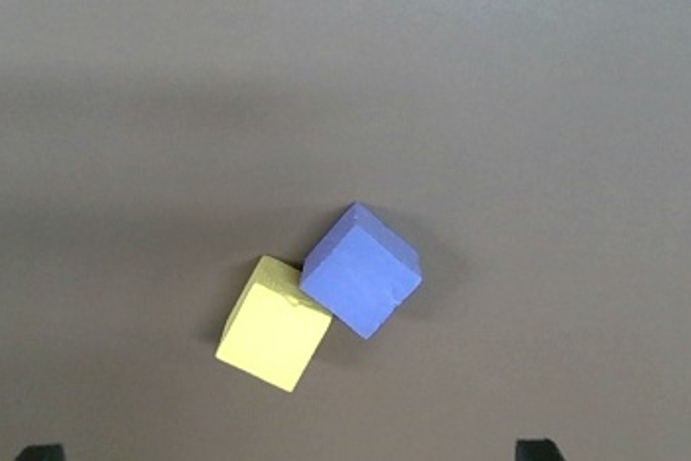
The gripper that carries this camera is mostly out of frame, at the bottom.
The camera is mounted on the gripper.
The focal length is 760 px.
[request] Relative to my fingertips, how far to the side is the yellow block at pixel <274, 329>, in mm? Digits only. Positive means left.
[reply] 33
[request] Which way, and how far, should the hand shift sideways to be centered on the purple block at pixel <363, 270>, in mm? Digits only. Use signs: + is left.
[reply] -27
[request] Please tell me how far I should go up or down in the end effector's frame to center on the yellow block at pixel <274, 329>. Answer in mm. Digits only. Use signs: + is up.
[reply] -84
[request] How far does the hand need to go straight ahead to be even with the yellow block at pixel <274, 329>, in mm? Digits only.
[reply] 344
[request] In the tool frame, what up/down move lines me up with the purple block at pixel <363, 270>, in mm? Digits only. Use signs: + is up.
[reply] -41
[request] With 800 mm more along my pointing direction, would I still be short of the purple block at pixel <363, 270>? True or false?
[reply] False
